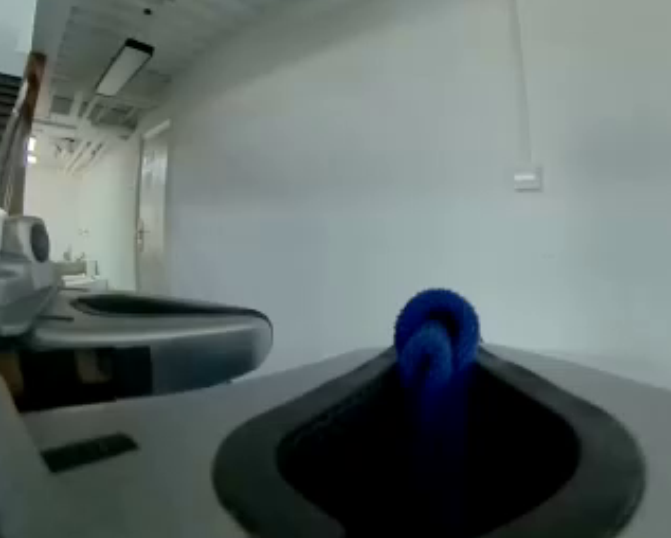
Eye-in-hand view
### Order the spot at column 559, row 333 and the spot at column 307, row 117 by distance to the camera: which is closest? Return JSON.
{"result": "spot at column 559, row 333"}

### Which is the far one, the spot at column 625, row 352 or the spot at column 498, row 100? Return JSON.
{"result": "spot at column 498, row 100"}

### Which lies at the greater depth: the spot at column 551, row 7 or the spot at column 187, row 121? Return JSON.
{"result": "spot at column 187, row 121"}

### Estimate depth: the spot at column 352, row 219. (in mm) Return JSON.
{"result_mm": 1337}

